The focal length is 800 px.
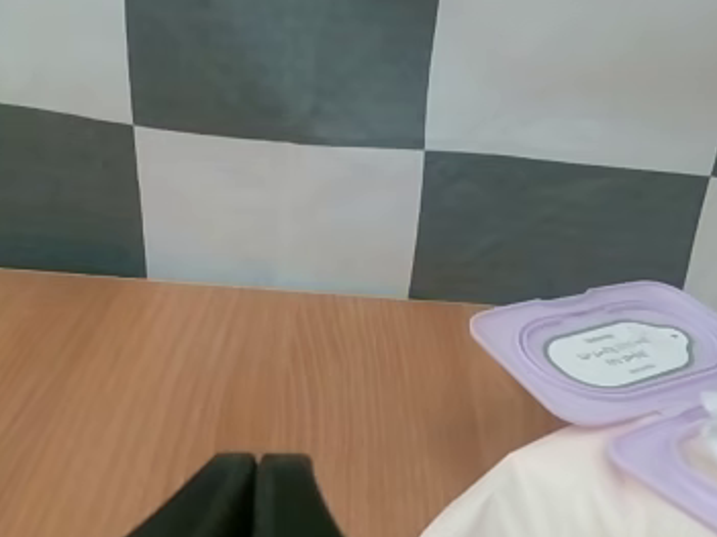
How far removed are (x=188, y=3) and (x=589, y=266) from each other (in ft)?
0.84

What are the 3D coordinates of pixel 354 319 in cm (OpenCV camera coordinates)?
(-0.2, 2.8, 43.5)

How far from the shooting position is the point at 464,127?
1.393 ft

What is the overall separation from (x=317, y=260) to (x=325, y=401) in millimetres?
107

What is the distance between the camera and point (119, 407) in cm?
35.5

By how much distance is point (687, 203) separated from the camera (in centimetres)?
43.5

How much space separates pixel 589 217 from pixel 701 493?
0.774 feet

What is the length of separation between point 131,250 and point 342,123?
14.4 cm

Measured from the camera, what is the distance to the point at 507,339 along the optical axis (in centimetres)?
29.2

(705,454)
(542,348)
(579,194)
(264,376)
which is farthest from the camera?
(579,194)

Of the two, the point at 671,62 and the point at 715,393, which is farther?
the point at 671,62

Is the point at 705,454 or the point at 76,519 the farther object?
the point at 76,519

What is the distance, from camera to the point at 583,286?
1.498ft

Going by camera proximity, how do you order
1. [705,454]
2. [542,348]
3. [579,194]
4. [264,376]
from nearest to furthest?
1. [705,454]
2. [542,348]
3. [264,376]
4. [579,194]

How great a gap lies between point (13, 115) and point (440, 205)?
234 millimetres

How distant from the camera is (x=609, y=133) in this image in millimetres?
421

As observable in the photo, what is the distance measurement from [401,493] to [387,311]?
0.14m

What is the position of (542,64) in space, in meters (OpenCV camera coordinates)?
(0.093, -0.103, 0.404)

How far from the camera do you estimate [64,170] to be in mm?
434

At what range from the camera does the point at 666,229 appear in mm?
441

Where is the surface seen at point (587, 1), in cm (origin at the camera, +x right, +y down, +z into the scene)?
(10.9, -12.7, 38.0)

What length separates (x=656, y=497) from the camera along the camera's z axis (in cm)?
23.0

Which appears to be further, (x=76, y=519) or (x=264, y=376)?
(x=264, y=376)
